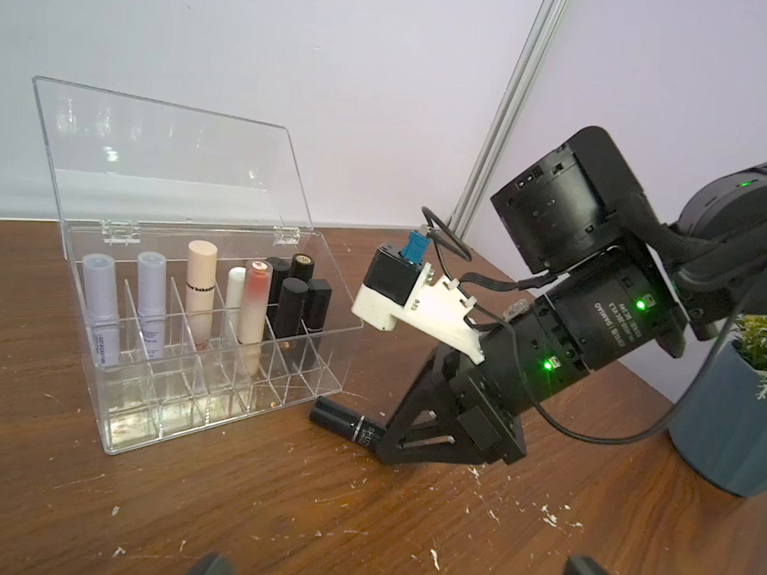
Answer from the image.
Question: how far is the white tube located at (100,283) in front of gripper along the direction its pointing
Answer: 18.3 cm.

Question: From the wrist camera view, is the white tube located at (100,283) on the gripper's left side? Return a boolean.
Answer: True

